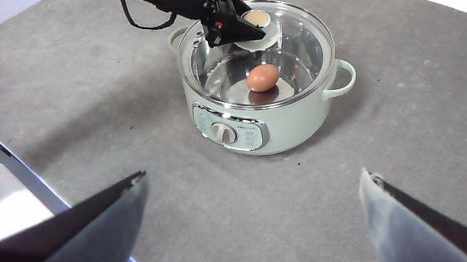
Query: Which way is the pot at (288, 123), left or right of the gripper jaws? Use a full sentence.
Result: Relative to the end effector, the pot at (288, 123) falls on the right.
